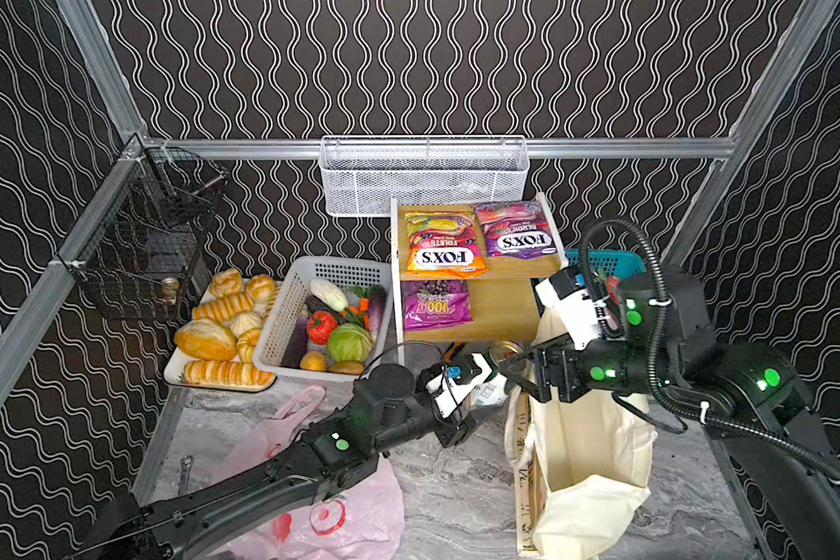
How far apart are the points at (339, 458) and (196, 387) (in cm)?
62.3
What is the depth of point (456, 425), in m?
0.616
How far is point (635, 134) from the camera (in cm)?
95.1
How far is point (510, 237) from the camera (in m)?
0.809
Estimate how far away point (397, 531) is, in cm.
83.4
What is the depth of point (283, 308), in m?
1.075
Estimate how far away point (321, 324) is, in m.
1.072
